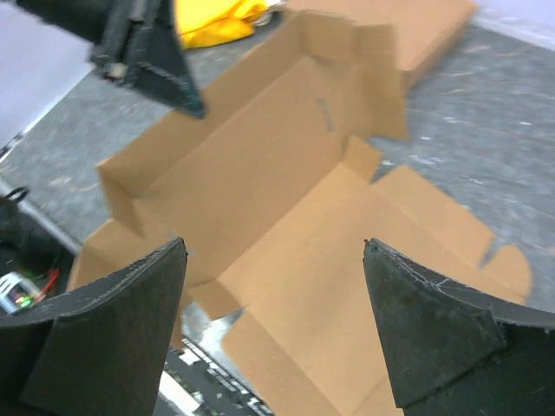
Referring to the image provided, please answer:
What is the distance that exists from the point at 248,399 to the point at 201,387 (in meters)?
0.062

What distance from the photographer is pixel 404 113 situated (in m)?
0.447

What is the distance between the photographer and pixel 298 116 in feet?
1.392

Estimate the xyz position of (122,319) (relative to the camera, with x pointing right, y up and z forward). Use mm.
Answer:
(-40, -29, 88)

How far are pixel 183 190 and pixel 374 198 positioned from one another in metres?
0.274

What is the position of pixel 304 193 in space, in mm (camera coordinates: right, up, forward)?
(40, 23, 501)

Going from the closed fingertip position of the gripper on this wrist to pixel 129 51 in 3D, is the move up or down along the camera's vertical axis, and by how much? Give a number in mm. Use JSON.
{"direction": "up", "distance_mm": 135}

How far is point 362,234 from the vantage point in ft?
1.560

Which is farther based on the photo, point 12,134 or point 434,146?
point 12,134

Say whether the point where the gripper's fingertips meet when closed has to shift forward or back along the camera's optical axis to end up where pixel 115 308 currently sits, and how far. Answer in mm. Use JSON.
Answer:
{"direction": "back", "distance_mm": 66}

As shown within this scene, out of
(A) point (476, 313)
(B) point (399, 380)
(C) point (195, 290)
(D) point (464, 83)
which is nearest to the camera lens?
(A) point (476, 313)

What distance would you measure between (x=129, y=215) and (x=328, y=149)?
0.938 feet

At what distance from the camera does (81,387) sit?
0.233 feet

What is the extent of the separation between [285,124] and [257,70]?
0.084 metres

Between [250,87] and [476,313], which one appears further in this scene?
[250,87]

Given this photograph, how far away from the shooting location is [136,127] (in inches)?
23.52

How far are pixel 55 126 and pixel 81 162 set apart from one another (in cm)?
10.8

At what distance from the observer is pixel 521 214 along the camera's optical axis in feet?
1.511

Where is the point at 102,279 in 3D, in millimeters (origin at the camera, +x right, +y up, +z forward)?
(-51, -21, 99)

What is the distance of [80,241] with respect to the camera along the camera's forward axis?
52.4 cm

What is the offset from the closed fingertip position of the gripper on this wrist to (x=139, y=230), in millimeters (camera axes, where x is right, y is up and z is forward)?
(-129, -3, 170)

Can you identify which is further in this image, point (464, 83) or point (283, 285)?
point (464, 83)

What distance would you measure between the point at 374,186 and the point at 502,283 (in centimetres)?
20.7

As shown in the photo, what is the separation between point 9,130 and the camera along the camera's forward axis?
2.077ft

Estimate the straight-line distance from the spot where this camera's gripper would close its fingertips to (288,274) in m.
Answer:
0.325

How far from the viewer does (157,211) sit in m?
0.363

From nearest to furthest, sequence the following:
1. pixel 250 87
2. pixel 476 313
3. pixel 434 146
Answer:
pixel 476 313, pixel 250 87, pixel 434 146
